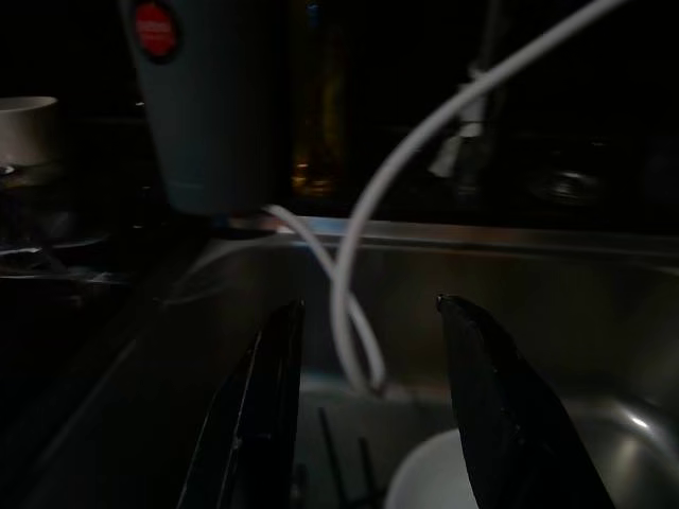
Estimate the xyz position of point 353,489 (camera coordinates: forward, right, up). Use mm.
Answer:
(396, 12, -226)

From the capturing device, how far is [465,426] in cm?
8.5

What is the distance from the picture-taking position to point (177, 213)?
411mm

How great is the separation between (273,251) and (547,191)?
27.8 cm

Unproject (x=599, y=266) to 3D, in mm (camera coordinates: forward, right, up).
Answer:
(385, 233, -20)

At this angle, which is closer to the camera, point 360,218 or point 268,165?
point 360,218

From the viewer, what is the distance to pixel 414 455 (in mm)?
387

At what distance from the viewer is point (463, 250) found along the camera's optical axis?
40.1 cm

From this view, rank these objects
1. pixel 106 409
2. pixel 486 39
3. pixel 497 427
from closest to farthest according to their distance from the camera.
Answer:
pixel 497 427 < pixel 106 409 < pixel 486 39

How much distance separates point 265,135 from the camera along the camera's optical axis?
1.286ft

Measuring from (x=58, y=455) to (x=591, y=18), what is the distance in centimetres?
40.5

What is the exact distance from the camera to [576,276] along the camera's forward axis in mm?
391

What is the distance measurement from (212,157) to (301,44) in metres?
0.13

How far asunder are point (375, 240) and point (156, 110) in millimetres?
224

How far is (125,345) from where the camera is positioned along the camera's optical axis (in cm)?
28.7

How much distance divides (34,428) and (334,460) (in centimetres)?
27.5

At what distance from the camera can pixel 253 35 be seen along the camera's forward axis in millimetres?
346

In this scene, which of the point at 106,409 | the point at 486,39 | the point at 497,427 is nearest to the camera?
the point at 497,427

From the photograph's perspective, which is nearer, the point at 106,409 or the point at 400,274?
the point at 106,409

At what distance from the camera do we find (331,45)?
0.38 m

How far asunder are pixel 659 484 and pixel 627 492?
0.03 m

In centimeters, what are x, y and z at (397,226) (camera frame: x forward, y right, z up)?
(42.1, 5.6, 1.8)

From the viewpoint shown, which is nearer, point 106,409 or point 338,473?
point 106,409
